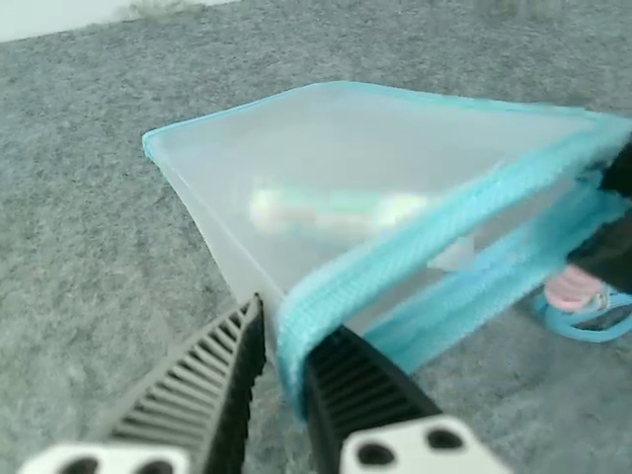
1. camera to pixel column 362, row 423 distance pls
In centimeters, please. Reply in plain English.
Pixel column 362, row 423 is at a depth of 8.0 cm.
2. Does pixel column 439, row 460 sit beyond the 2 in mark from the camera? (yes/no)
Yes.
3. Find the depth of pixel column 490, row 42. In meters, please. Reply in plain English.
The distance from the camera to pixel column 490, row 42 is 0.326 m.
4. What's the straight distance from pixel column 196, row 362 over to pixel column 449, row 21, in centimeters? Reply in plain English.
The distance of pixel column 196, row 362 from pixel column 449, row 21 is about 33.7 cm.
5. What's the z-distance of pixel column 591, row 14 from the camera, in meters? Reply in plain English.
In this image, the depth of pixel column 591, row 14 is roughly 0.343 m.
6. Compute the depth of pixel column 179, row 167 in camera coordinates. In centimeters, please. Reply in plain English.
From where the picture was taken, pixel column 179, row 167 is about 24.3 cm away.
